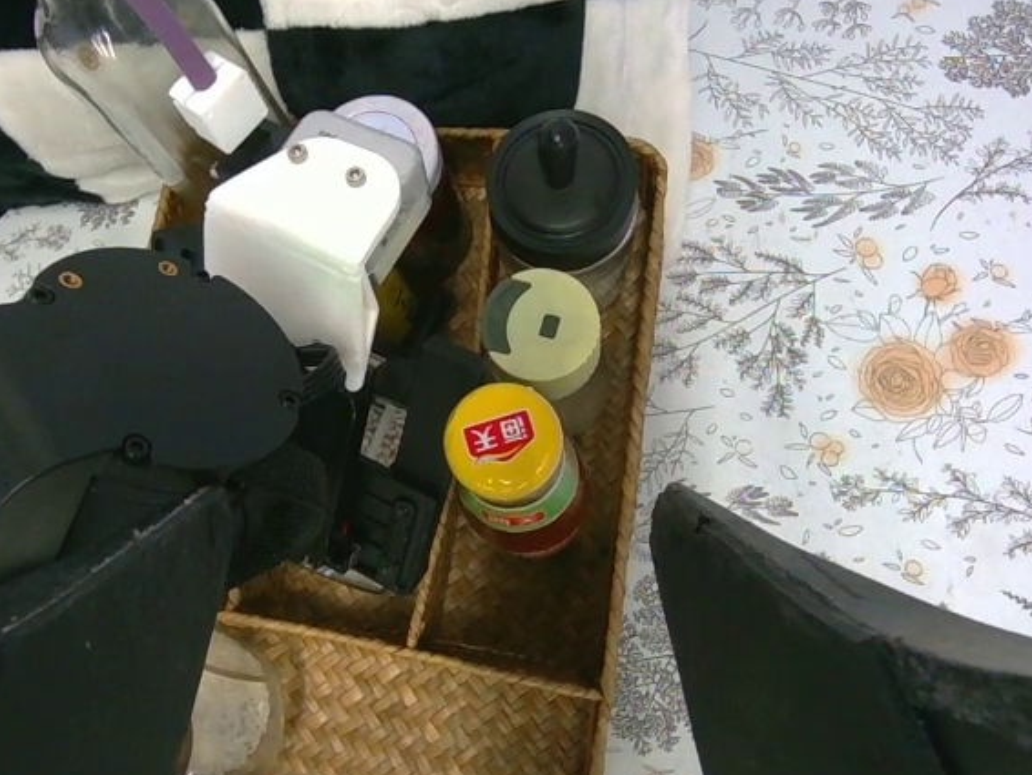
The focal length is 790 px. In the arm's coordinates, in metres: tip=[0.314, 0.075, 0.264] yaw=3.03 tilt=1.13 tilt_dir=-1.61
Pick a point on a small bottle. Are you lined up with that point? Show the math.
Small bottle: at (516, 469)
Going straight down, the gripper lands at: (521, 563)
Error right in the image ~ 0.010 m
Error up in the image ~ 0.020 m
Image right, in the arm's axes = (cos(yaw), sin(yaw)) = (cos(3.03), sin(3.03)) = (-0.994, 0.111)
Image up, in the arm's axes = (-sin(yaw), cos(yaw)) = (-0.111, -0.994)
Move = error right * image right + error up * image up = 0.010 * (-0.994, 0.111) + 0.020 * (-0.111, -0.994) = (-0.012, -0.019) m
Target = tip + move = (0.314, 0.075) + (-0.012, -0.019) = (0.302, 0.056) m
Length of the move = sqrt((-0.012)**2 + (-0.019)**2) = 0.022 m
Lined up (within 0.02 m)? 0.022 >= 0.02, so no
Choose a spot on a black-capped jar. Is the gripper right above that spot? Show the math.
Black-capped jar: at (566, 165)
Going straight down, the gripper lands at: (521, 563)
Error right in the image ~ 0.030 m
Error up in the image ~ 0.144 m
Image right, in the arm's axes = (cos(yaw), sin(yaw)) = (cos(3.03), sin(3.03)) = (-0.994, 0.111)
Image up, in the arm's axes = (-sin(yaw), cos(yaw)) = (-0.111, -0.994)
Move = error right * image right + error up * image up = 0.030 * (-0.994, 0.111) + 0.144 * (-0.111, -0.994) = (-0.046, -0.140) m
Target = tip + move = (0.314, 0.075) + (-0.046, -0.140) = (0.268, -0.065) m
Length of the move = sqrt((-0.046)**2 + (-0.140)**2) = 0.147 m
Lined up (within 0.02 m)? 0.147 >= 0.02, so no
